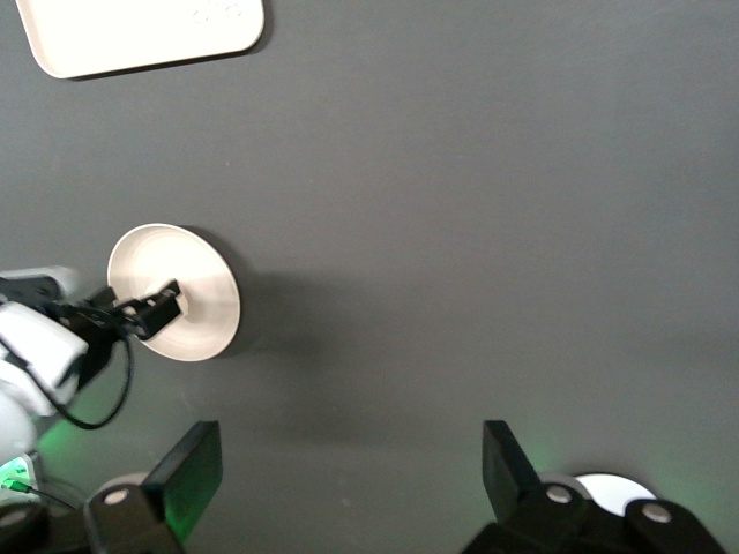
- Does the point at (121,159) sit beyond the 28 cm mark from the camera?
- yes
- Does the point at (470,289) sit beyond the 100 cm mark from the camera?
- no
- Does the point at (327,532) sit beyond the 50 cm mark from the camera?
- yes
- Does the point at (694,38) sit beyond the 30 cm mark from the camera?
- yes
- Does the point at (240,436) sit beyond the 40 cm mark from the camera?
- yes
